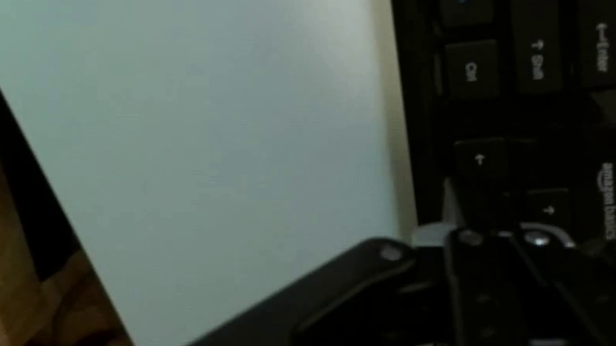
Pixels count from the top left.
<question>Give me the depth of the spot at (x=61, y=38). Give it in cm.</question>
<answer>About 22.3 cm from the camera.</answer>
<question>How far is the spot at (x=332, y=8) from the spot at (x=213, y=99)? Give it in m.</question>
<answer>About 0.056 m.</answer>
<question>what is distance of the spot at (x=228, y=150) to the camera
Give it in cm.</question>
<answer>22.1 cm, roughly.</answer>
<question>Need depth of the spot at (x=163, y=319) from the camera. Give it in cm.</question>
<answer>24.9 cm.</answer>
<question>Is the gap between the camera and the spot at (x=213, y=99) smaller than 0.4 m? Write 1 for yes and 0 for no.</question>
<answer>1</answer>
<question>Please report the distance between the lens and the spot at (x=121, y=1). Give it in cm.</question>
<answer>Looks like 21.4 cm.</answer>
